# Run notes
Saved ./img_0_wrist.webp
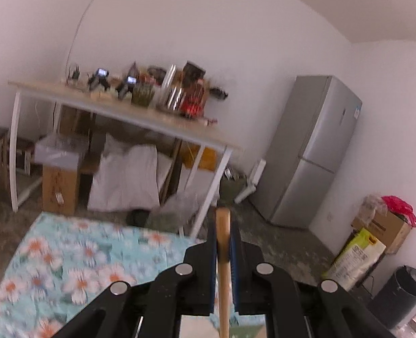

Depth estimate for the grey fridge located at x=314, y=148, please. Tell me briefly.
The depth is 1.77 m.
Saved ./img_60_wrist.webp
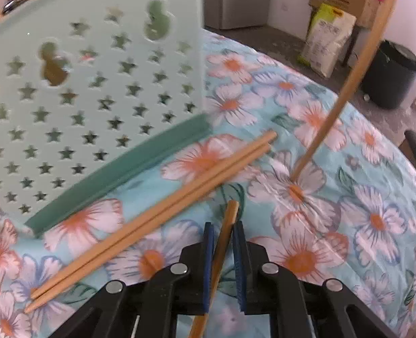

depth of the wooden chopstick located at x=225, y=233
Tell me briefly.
Maybe 0.12 m.
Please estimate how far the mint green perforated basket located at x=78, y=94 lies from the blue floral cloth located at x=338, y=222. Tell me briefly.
Close to 0.18 m.
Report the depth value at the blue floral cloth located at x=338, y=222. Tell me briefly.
I'd say 0.12 m.
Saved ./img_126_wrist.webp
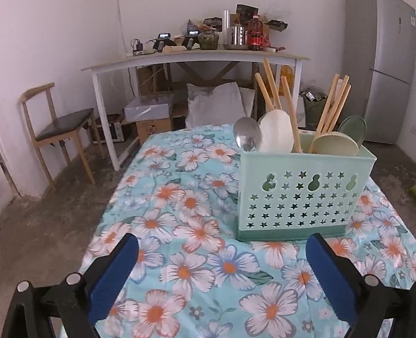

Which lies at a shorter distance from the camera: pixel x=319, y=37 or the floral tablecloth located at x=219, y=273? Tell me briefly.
The floral tablecloth located at x=219, y=273.
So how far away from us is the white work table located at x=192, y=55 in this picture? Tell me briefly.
I'd say 0.89 m.
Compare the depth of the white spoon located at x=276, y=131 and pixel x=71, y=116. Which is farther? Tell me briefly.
Probably pixel x=71, y=116.
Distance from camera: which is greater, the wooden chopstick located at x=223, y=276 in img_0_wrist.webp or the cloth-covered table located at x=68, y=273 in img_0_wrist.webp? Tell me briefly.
The cloth-covered table is farther.
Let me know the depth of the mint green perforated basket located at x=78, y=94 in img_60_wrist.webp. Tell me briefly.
The camera is 0.09 m from the mint green perforated basket located at x=78, y=94 in img_60_wrist.webp.
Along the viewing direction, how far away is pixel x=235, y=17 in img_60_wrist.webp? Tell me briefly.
Somewhere near 1.51 m.
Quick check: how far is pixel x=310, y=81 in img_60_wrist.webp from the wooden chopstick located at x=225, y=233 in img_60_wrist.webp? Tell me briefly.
It's about 0.21 m.
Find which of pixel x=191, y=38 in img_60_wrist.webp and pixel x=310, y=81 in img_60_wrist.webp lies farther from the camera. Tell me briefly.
Pixel x=310, y=81 in img_60_wrist.webp is further.
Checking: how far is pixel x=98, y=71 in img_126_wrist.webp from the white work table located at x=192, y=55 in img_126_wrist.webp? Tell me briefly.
My estimate is 0.54 m.
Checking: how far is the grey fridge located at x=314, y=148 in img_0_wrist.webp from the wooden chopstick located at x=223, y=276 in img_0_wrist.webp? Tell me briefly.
About 1.96 m apart.
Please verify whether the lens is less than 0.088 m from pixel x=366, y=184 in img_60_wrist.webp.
no
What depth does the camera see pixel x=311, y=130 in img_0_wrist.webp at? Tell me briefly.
Looks like 1.73 m.
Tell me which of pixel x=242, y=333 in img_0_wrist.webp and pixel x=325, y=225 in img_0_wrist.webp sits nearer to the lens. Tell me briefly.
Pixel x=242, y=333 in img_0_wrist.webp is the nearer one.
